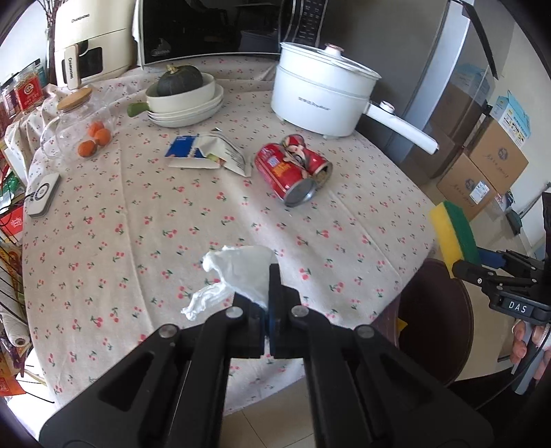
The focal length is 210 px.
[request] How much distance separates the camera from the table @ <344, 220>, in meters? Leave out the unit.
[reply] 0.287
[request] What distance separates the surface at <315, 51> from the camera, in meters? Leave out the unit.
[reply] 0.361
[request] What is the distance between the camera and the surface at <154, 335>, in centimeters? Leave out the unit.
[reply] 6.2
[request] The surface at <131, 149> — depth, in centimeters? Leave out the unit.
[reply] 32.7
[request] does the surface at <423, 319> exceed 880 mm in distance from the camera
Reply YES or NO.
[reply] NO
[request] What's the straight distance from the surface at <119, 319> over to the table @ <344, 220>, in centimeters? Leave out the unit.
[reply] 31.4
